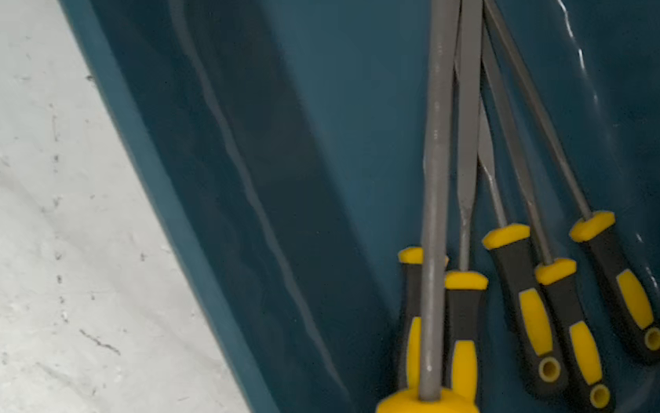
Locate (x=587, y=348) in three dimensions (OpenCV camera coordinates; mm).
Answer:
(97, 49, 180)

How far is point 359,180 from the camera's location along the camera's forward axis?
19.0 centimetres

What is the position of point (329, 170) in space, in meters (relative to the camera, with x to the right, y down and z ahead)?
(0.001, -0.011, 0.189)

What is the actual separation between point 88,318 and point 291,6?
0.380 feet

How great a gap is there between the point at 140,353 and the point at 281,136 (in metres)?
0.081

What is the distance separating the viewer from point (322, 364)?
18.5 centimetres

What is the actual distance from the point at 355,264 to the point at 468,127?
0.062 meters

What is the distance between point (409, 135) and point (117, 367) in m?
0.121

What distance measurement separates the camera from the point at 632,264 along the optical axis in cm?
19.3

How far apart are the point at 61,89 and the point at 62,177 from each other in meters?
0.025

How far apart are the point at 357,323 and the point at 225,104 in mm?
82

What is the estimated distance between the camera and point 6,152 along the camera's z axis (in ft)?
0.605

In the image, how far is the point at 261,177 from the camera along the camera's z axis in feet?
0.615

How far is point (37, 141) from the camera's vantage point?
185 millimetres

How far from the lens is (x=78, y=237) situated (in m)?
0.185

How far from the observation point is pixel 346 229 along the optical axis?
18.8 centimetres

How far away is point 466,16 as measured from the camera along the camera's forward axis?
0.188 metres

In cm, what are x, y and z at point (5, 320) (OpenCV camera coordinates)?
(-9.7, 3.4, 18.3)
